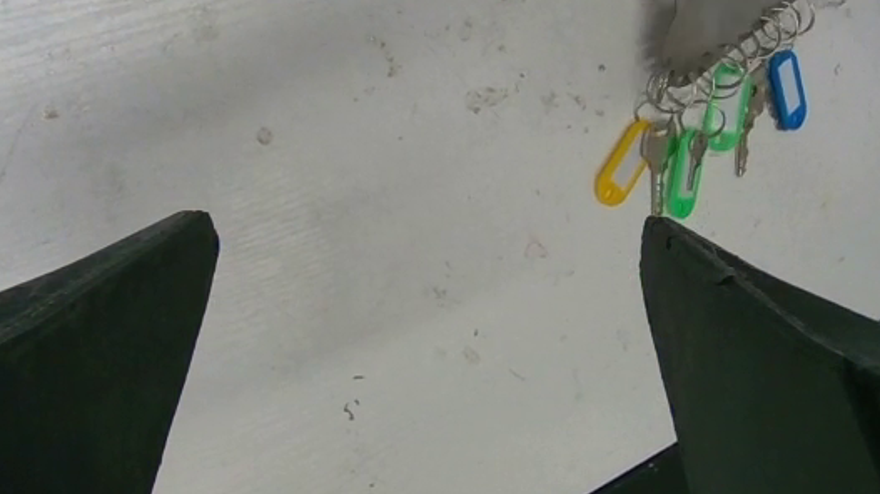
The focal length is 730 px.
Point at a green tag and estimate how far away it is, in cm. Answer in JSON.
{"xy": [727, 107], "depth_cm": 39.1}
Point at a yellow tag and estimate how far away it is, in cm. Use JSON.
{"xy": [623, 166], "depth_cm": 37.0}
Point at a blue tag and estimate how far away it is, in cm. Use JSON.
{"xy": [785, 79], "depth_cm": 39.5}
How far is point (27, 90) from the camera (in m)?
0.26
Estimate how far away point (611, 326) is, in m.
0.38
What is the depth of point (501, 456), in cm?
36.2
